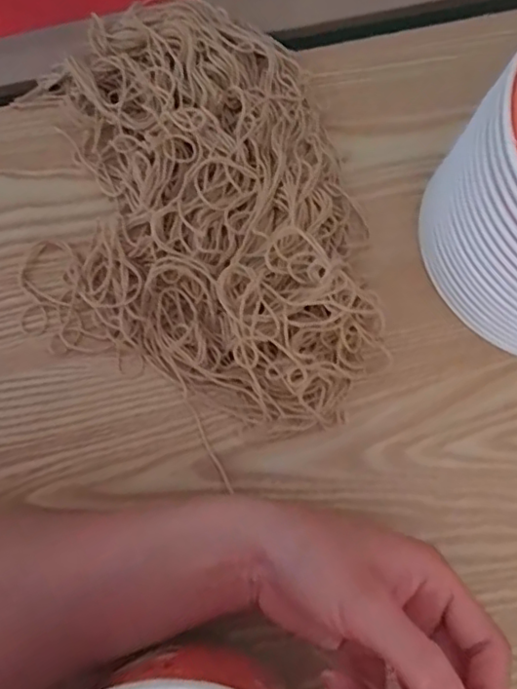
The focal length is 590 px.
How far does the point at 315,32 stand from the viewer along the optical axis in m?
0.43

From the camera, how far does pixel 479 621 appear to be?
272 mm

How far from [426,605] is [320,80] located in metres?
0.32

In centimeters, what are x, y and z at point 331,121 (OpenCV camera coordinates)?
(5.0, -15.6, 39.5)

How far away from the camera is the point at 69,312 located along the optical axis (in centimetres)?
37.3

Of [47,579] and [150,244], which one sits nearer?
[47,579]

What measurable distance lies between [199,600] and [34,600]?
0.08 meters

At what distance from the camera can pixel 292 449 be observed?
36.2 cm

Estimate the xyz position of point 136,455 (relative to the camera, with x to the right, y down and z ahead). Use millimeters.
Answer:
(-74, 64, 360)

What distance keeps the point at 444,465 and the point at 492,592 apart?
68mm

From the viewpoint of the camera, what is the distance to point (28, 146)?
397 millimetres

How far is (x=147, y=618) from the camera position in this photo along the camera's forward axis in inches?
11.95

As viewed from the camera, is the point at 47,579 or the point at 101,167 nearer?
the point at 47,579

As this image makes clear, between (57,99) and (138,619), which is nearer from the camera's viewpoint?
(138,619)

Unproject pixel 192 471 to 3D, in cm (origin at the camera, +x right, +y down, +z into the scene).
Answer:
(-4.0, 7.2, 35.9)

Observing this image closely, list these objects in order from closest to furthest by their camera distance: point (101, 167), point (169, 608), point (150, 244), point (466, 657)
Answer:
point (466, 657) < point (169, 608) < point (150, 244) < point (101, 167)

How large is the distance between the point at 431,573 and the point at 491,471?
10.8cm

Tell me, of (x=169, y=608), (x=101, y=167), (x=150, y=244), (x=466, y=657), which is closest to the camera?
(x=466, y=657)

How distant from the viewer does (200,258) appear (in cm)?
35.1

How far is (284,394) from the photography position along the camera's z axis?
0.36 m

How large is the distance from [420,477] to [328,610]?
4.86 inches

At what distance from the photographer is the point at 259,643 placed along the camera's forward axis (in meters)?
0.35

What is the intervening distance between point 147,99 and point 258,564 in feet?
0.89
